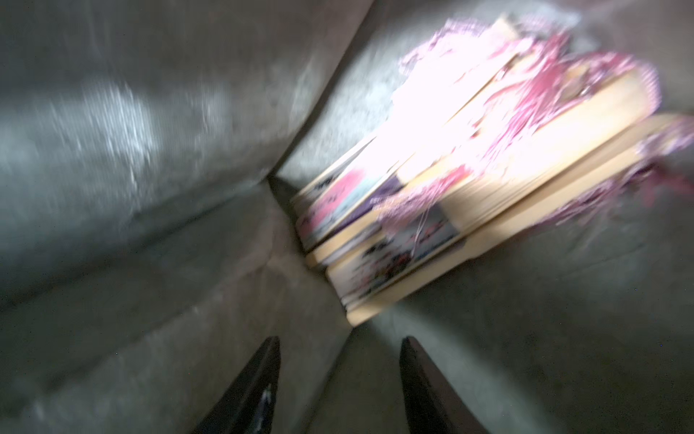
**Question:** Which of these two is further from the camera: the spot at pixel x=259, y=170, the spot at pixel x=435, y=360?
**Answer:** spot at pixel x=259, y=170

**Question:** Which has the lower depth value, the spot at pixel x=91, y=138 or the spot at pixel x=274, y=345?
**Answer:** spot at pixel x=274, y=345

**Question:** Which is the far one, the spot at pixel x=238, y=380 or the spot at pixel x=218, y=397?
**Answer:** spot at pixel x=218, y=397

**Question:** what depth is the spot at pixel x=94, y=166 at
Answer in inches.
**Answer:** 4.7

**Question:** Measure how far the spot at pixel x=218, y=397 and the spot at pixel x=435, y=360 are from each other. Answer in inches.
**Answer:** 5.7

